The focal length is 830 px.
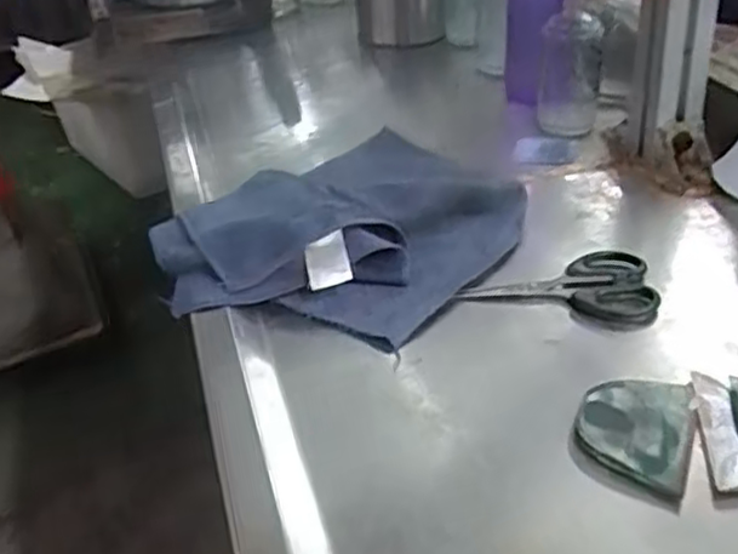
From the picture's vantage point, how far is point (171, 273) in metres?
0.58

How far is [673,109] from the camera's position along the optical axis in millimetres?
663

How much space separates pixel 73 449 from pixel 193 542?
547 mm

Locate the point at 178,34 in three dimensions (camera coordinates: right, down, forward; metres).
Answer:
(-0.253, -0.323, 1.119)

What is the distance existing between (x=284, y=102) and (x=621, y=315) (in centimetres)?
60.9

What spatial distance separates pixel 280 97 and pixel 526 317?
581mm

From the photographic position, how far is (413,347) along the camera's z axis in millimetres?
527

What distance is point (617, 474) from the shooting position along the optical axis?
419 millimetres

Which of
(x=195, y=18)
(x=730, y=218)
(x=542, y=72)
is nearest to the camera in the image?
(x=730, y=218)

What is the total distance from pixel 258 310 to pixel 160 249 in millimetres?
81

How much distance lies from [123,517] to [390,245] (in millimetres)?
810

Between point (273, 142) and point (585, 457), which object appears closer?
point (585, 457)

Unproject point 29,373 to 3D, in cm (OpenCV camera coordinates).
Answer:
(-63.0, 18.0, 154.9)

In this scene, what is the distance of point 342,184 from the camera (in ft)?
2.17

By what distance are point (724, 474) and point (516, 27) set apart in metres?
0.52

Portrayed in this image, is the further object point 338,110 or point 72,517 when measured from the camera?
point 72,517

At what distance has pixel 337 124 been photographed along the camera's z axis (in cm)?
93.5

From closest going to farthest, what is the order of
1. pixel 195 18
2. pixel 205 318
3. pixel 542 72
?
pixel 205 318 < pixel 542 72 < pixel 195 18

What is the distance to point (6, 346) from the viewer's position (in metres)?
1.72

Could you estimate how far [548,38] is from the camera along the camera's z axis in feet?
2.48

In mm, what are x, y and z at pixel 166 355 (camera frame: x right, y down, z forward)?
(-380, 148, 1564)

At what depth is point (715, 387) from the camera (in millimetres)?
463

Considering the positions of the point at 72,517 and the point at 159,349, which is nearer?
the point at 72,517
